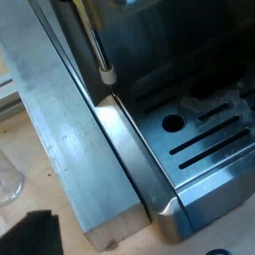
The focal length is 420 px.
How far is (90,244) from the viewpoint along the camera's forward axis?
0.374m

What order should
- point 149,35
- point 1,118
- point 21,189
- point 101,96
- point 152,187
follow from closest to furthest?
point 152,187 → point 149,35 → point 101,96 → point 21,189 → point 1,118

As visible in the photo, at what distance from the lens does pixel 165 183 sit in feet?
1.080

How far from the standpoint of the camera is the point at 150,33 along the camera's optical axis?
1.166ft

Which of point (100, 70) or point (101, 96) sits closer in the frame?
point (100, 70)

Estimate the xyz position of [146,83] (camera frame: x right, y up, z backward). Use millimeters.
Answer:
(17, 40, -383)

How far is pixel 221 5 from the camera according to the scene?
0.368 m

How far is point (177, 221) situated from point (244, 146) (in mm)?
80

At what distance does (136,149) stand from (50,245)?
0.246 metres

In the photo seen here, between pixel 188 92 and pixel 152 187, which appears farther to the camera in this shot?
pixel 188 92

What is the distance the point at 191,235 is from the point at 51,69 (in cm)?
20.7

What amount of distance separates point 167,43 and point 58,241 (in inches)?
11.07

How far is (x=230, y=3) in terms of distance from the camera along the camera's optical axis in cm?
37.1

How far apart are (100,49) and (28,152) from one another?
0.516 feet

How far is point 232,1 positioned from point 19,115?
247 millimetres

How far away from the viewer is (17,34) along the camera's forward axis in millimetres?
459

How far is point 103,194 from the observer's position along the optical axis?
1.115ft

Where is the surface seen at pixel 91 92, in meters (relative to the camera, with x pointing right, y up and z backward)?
(-0.031, 0.030, -0.375)

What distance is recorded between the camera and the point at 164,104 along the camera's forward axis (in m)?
0.368

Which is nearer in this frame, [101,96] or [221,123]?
[221,123]

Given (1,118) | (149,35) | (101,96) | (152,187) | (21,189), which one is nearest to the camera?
(152,187)

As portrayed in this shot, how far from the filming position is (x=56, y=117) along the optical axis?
391 mm

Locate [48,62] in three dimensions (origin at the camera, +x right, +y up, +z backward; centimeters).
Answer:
(-7.6, 6.3, -42.9)
